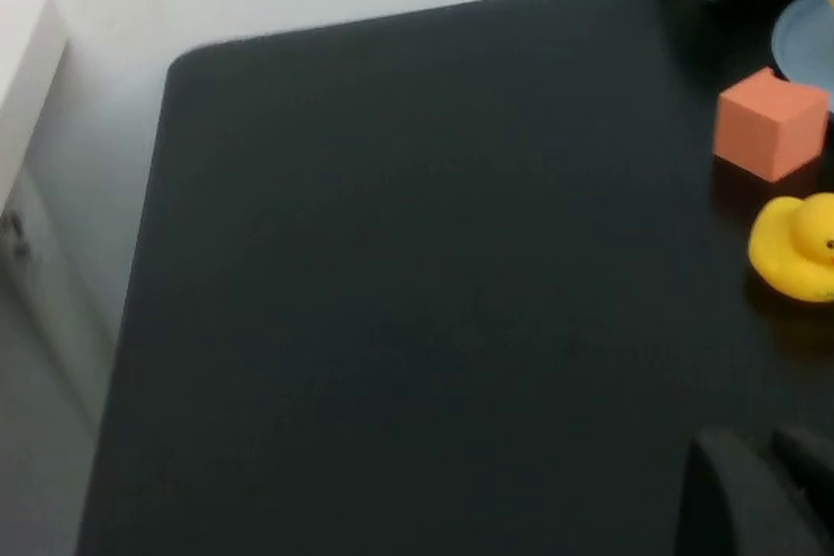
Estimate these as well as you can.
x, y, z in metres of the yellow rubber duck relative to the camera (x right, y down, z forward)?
(0.182, -0.003, 0.418)

